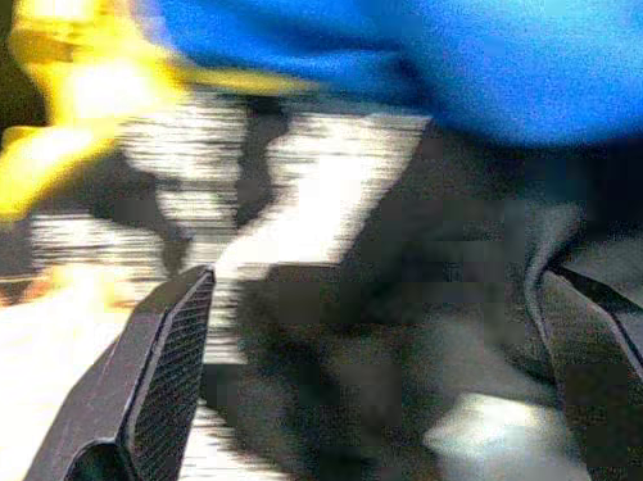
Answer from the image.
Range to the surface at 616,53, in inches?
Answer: 3.1 inches
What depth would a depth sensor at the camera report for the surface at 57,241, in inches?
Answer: 7.2 inches
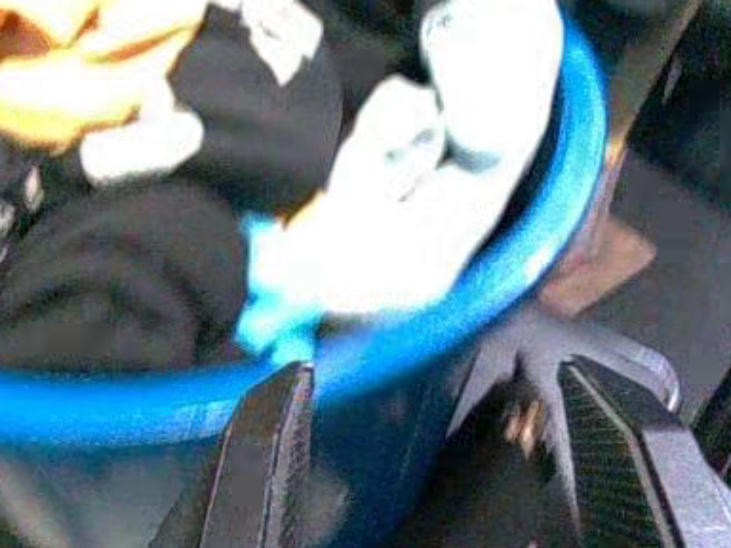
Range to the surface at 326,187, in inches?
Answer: 11.5 inches
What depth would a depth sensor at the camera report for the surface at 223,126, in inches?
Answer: 11.0 inches
